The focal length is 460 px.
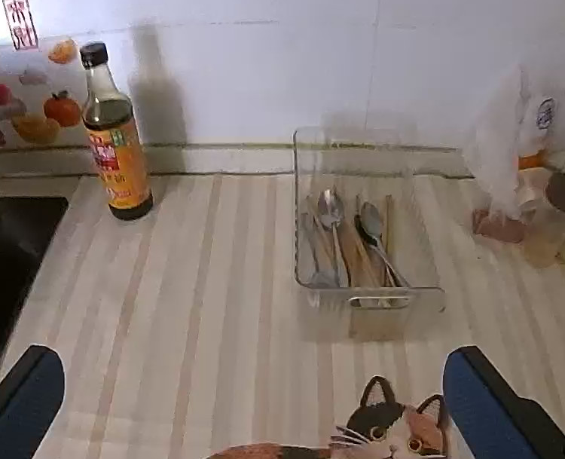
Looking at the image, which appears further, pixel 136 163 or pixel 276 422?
pixel 136 163

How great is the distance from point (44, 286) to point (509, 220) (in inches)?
23.92

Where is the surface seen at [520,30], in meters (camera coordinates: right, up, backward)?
(0.316, 0.254, -0.506)

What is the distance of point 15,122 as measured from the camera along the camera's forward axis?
60.3 centimetres

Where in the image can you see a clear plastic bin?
[368,298]

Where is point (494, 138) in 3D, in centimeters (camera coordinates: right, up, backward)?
(27.3, 11.4, -54.0)

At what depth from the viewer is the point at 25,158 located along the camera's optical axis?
2.107 ft

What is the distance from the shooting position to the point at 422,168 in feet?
2.170

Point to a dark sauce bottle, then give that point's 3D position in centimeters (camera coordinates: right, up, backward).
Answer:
(116, 136), at (-19.0, 10.6, -50.0)

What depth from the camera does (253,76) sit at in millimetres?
566

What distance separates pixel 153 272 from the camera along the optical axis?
1.765 ft

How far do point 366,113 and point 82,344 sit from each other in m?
0.459

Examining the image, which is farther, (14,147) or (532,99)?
(14,147)

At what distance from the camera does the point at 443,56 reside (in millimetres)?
541

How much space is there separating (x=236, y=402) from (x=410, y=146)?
424 millimetres

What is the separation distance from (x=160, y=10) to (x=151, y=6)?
13mm

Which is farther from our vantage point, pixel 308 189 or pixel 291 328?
pixel 308 189

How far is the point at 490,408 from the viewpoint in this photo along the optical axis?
9.1 centimetres

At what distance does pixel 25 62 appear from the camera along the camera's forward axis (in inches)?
21.01
